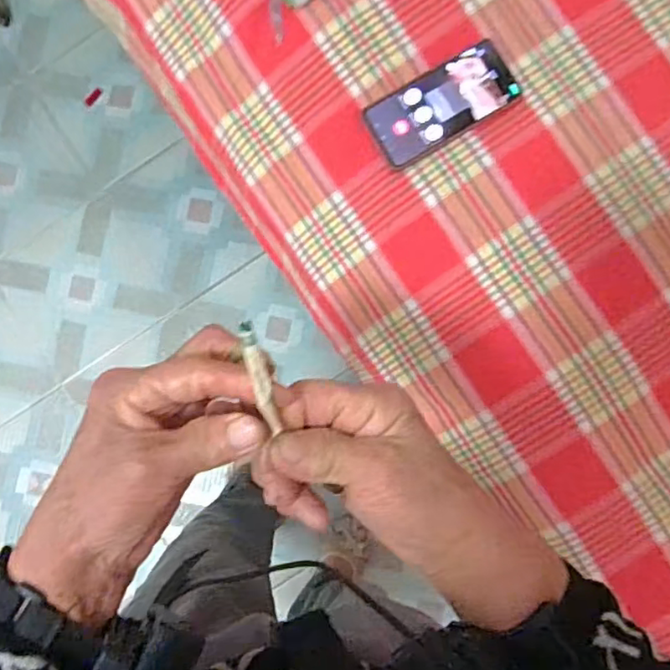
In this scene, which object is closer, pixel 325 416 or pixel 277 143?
pixel 325 416

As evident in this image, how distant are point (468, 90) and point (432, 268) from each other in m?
0.194

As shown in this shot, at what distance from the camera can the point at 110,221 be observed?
4.379 ft

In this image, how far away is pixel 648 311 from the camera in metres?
0.702

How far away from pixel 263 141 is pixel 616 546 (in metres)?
0.594

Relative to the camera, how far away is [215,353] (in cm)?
31.4

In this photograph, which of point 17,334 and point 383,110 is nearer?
point 383,110

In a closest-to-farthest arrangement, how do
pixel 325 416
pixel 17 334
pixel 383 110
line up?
pixel 325 416
pixel 383 110
pixel 17 334

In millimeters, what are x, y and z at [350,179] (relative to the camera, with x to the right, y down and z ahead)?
(14, -169, 703)

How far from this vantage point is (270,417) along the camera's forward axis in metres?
0.289

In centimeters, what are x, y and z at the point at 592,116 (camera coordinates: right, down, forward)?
(27.8, -23.4, 72.4)

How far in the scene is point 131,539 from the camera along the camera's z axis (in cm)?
27.8

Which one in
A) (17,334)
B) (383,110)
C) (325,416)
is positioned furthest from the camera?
(17,334)

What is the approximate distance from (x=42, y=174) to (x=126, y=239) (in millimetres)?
246

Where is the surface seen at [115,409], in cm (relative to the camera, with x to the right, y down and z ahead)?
(-10.4, 3.6, 27.9)

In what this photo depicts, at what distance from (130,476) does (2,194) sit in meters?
1.313

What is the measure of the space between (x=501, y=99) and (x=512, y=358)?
28.1cm

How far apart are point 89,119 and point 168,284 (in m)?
0.416

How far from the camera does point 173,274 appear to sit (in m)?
1.323

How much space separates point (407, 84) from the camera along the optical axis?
71.0cm

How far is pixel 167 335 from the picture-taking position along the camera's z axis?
51.80 inches

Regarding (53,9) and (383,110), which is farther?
(53,9)

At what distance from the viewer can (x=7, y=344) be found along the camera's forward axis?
128.6 cm
